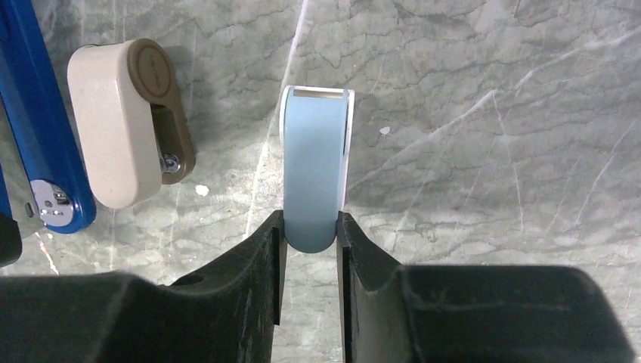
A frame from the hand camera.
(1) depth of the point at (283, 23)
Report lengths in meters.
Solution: 0.134 m
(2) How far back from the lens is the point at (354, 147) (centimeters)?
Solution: 15.0 cm
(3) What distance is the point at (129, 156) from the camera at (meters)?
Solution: 0.124 m
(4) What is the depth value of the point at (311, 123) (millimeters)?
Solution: 116 mm
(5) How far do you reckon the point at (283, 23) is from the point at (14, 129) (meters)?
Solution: 0.142 m
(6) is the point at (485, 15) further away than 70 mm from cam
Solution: yes
